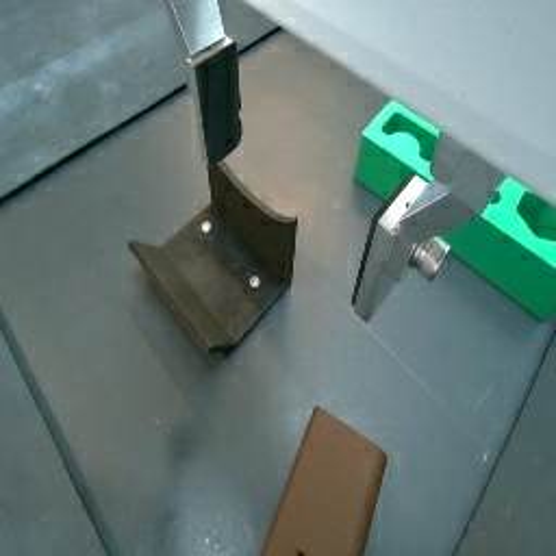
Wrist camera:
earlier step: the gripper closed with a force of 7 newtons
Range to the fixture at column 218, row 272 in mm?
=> Roughly 343 millimeters.
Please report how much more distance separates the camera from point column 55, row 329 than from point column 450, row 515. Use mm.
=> Around 63 millimeters, I think.
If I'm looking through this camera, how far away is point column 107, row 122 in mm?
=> The depth is 438 millimeters.
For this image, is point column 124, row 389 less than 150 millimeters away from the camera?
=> no
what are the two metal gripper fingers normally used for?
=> grabbing and holding things
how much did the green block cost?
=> can't tell from the photo
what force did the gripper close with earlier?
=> it closed with a force of 7 newtons.
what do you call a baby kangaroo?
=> a baby kangaroo is called a joey.
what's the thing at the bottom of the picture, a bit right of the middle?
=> it's a brown block-like piece with a flat top.
